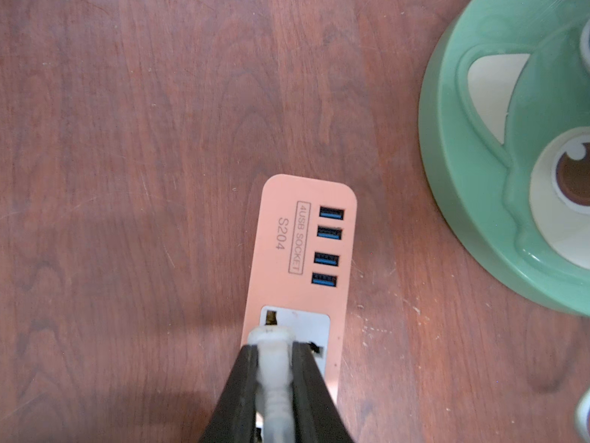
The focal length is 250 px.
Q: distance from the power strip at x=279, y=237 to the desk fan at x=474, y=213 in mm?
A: 114
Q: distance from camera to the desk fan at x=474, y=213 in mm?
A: 151
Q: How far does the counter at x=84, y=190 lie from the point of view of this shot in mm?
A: 153
